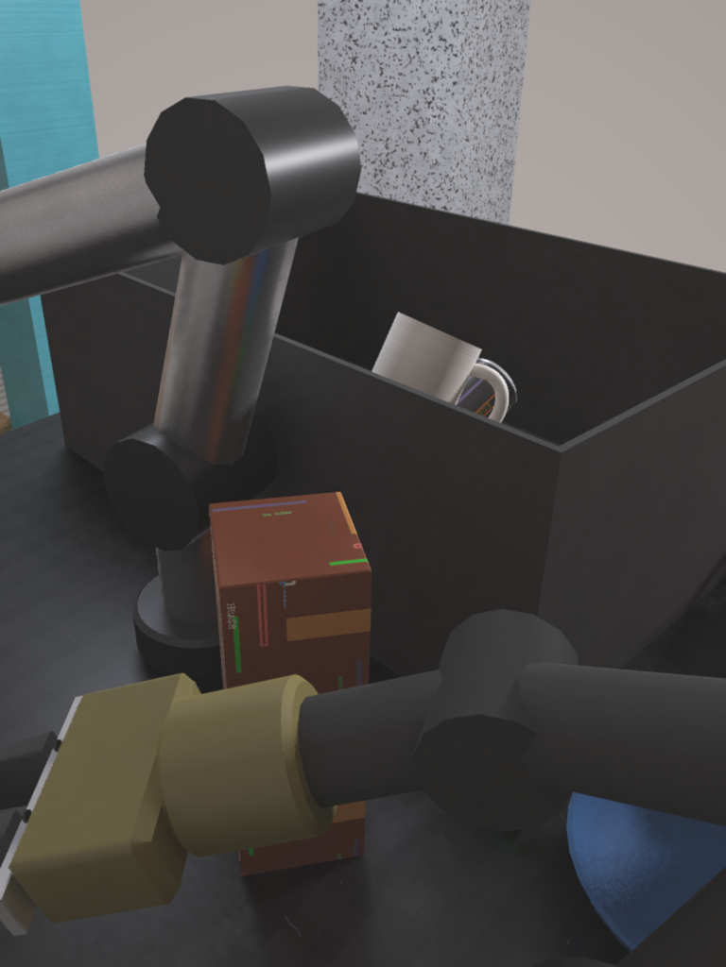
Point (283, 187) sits forty-two centimetres from the camera.
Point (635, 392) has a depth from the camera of eighty-six centimetres.
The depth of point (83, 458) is ninety centimetres.
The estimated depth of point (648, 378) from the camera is eighty-four centimetres.
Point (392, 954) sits forty-four centimetres from the camera.
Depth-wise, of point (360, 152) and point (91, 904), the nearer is point (91, 904).
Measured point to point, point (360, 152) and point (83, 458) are two hundred thirty-one centimetres apart.
